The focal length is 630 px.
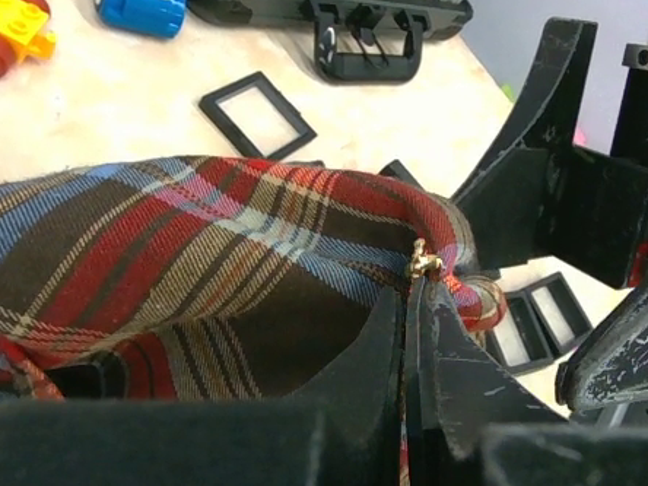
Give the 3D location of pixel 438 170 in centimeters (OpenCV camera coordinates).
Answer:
(11.1, -7.0, 59.4)

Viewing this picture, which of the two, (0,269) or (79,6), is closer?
(0,269)

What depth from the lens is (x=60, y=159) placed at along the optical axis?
1.312ft

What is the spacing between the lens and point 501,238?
24.5 centimetres

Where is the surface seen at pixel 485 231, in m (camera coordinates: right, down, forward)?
(0.062, -0.005, 0.237)

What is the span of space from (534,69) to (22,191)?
184 millimetres

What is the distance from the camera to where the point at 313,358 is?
18.2 cm

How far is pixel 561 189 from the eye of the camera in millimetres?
252

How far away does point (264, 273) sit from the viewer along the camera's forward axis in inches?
6.77

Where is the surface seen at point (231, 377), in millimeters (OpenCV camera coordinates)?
(-26, 38, 189)

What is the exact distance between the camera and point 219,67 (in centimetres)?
50.7

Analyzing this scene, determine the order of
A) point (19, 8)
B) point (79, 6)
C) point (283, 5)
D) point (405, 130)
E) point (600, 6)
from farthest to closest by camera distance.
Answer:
1. point (600, 6)
2. point (405, 130)
3. point (283, 5)
4. point (79, 6)
5. point (19, 8)

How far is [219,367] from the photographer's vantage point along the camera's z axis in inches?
7.46

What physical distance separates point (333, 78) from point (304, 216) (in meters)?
0.411

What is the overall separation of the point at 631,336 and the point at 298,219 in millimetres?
94

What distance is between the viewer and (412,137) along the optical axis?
0.599 metres

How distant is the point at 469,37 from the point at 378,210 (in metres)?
0.691

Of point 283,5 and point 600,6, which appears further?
point 600,6

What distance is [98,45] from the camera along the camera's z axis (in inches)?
17.92

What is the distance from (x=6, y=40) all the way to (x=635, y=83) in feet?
1.147

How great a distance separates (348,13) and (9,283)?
45.7 centimetres

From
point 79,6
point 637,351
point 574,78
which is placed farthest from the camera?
point 79,6
